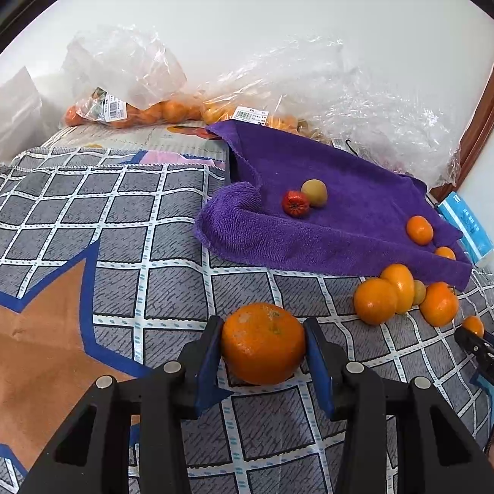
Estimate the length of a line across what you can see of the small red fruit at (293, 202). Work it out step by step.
Physical size ≈ 2.4 cm
Edge pixels: (282, 200), (309, 207)
Size in pixels = sqrt((309 - 282)^2 + (207 - 200)^2) = 28 px
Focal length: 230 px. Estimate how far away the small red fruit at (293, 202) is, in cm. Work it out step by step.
Depth = focal length * physical size / size in pixels = 230 * 2.4 / 28 = 19.7 cm
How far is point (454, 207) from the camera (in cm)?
35.2
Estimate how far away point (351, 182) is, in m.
0.31
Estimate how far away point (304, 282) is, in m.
0.16
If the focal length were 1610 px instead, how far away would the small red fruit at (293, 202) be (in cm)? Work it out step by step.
Depth = focal length * physical size / size in pixels = 1610 * 2.4 / 28 = 138.0 cm
